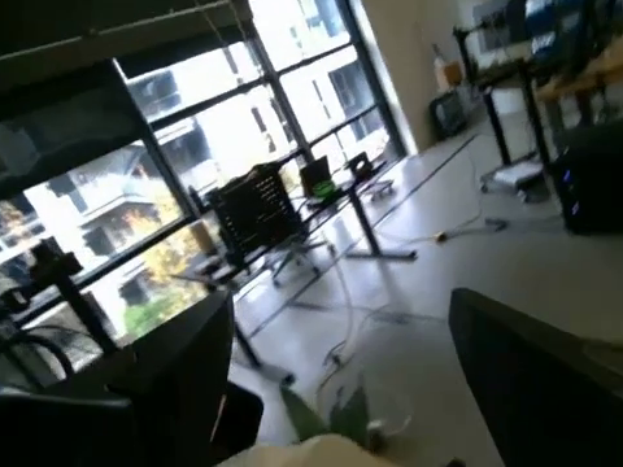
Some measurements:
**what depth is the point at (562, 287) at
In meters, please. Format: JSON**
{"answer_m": 2.26}

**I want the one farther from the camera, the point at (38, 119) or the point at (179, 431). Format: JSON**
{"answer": "point at (38, 119)"}

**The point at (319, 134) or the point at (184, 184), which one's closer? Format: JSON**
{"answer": "point at (184, 184)"}

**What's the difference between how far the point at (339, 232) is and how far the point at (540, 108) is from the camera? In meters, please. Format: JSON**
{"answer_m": 1.44}

